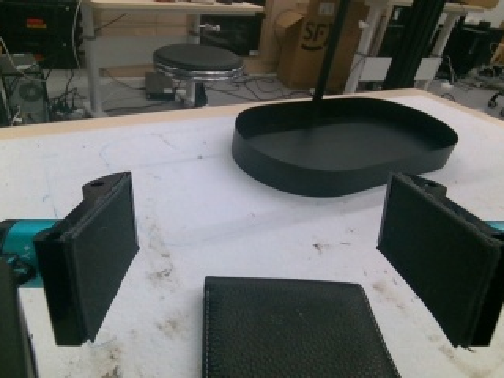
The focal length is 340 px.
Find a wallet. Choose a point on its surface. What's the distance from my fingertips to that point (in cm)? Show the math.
Where the fingertips would meet: pixel (259, 208), depth: about 11.2 cm
Wallet: pixel (296, 329), depth: about 18.5 cm
Forward = object depth - fingertip depth = 18.5 - 11.2 = 7.3 cm
Right of the fingertips: about 2.8 cm
Down from the fingertips: about 7.1 cm
Total distance = sqrt(forward^2 + right^2 + down^2) = sqrt(7.3^2 + 2.8^2 + 7.1^2) = 10.6 cm
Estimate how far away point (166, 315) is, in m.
0.20
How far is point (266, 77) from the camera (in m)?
2.84
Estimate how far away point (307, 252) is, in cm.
25.4
